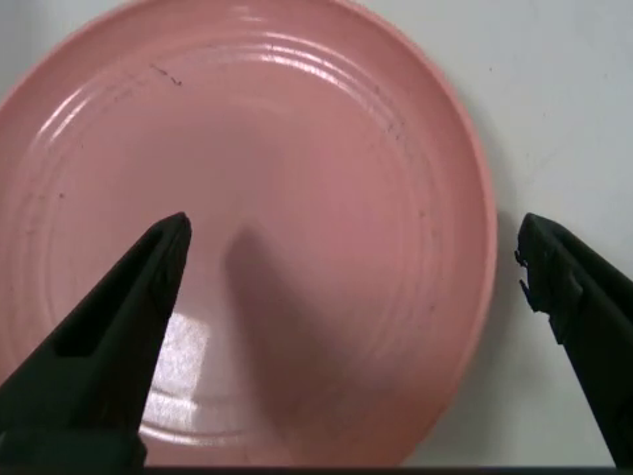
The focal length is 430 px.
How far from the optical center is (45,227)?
5.88 inches

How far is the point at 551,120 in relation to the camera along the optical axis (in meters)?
0.130

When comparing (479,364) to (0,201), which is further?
(0,201)

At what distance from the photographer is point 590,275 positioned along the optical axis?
0.092 meters

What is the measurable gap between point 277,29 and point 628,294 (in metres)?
0.135

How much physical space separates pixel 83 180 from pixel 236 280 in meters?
0.068

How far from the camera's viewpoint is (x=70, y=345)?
0.078 metres

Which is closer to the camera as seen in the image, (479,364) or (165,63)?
(479,364)

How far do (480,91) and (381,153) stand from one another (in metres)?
0.038

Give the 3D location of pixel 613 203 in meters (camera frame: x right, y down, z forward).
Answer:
(0.085, -0.010, 0.120)

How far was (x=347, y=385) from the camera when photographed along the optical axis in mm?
122

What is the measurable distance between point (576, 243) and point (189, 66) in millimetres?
137

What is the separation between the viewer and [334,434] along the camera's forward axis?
0.121m

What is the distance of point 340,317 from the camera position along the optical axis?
0.124m

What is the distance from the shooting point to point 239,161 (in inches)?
5.60

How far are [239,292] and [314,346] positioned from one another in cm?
2.8

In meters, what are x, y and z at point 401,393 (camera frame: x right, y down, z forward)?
(0.023, 0.043, 0.117)

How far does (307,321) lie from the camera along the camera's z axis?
0.127 metres

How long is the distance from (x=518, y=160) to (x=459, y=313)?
0.051 metres

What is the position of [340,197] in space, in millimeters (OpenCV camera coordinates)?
(8, -12, 134)

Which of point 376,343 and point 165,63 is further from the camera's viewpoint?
point 165,63
